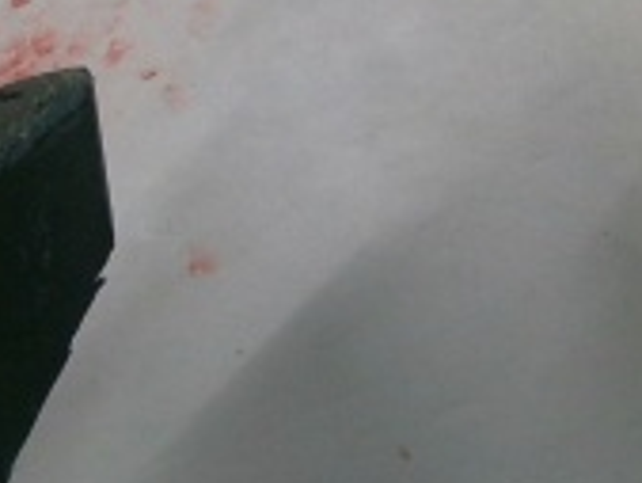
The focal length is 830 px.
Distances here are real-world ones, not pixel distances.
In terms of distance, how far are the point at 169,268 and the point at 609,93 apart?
0.234ft

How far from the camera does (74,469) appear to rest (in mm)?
122

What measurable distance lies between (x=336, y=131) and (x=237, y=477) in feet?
0.173

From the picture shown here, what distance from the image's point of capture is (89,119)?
0.322ft

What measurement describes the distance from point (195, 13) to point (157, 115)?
21 mm

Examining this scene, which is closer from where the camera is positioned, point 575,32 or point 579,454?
point 579,454

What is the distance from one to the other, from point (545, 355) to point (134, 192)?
0.070 metres

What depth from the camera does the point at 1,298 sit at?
0.079 m

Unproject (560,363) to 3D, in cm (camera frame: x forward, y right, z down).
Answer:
(10.7, 3.1, 1.6)

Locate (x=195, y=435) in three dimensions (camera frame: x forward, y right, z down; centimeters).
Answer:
(11.8, -1.7, 2.7)

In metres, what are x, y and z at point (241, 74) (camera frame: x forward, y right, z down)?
(0.139, -0.013, -0.028)

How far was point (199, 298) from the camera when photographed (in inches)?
4.94

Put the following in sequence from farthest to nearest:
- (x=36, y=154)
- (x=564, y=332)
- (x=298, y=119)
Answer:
(x=298, y=119) → (x=564, y=332) → (x=36, y=154)

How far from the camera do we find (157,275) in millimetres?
129

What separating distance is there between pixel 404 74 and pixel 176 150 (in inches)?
1.55

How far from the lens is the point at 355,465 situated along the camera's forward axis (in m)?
0.110

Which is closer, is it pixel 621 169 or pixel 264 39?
pixel 621 169

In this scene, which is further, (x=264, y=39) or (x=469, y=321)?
(x=264, y=39)

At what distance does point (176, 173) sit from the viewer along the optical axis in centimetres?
13.5

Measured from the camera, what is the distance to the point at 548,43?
0.406 ft

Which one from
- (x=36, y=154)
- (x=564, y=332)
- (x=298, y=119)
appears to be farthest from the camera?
(x=298, y=119)

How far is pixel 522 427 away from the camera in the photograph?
106 mm
